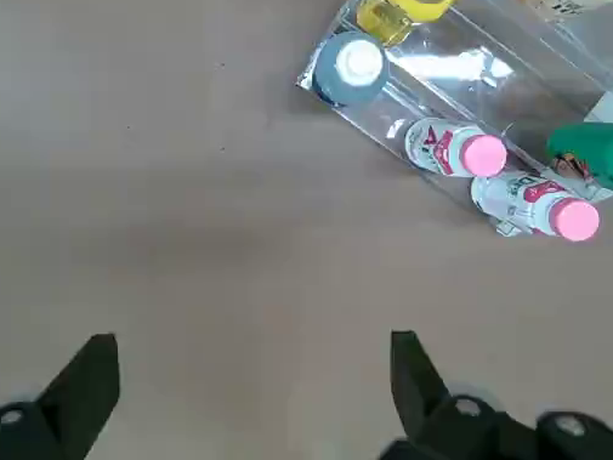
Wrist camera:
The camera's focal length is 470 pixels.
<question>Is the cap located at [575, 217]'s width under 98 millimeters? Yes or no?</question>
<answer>yes</answer>
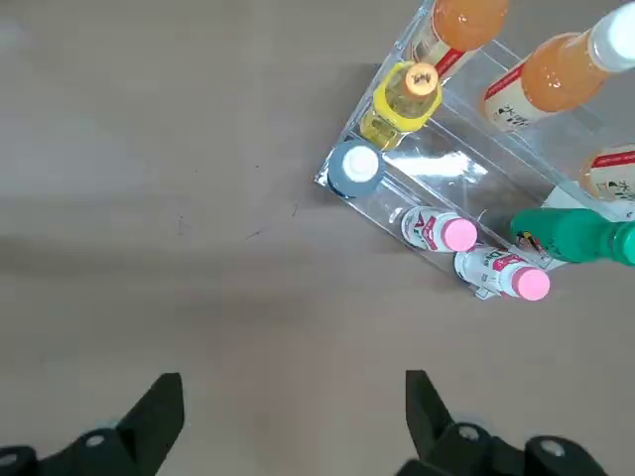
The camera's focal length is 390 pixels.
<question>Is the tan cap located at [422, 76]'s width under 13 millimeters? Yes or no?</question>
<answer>no</answer>
